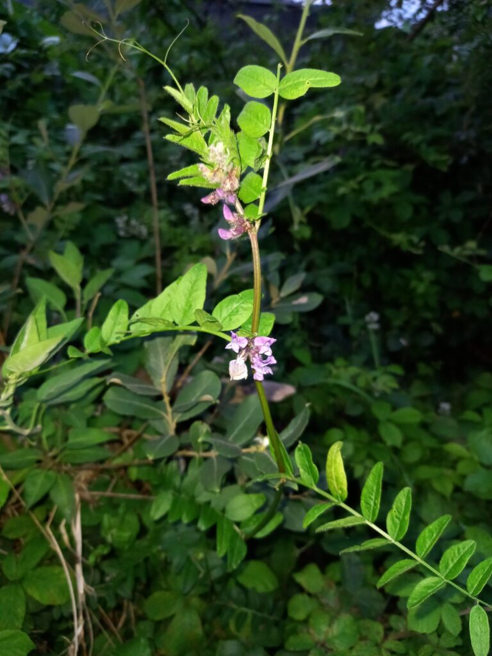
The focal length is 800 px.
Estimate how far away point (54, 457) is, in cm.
38.8
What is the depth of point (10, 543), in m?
0.380
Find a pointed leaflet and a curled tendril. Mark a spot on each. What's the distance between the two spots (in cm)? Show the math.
Pointed leaflet: at (305, 82), depth ≈ 26.3 cm
Curled tendril: at (136, 46), depth ≈ 28.1 cm
Gap in the image plane ≈ 6.1 cm
Depth gap = 28.1 - 26.3 = 1.8 cm
Distance = sqrt(gap in the image plane^2 + depth gap^2) = sqrt(6.1^2 + 1.8^2) = 6.4 cm
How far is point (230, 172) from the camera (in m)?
0.256
